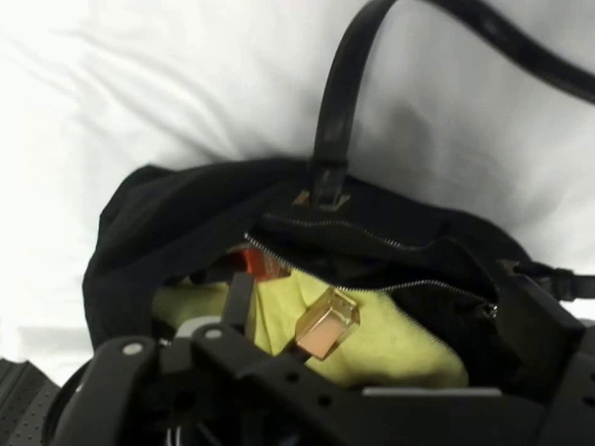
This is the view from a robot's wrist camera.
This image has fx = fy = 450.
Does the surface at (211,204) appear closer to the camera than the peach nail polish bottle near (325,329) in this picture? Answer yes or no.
yes
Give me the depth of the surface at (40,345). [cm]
43.6 cm
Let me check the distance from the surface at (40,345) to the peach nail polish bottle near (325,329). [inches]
11.6 in
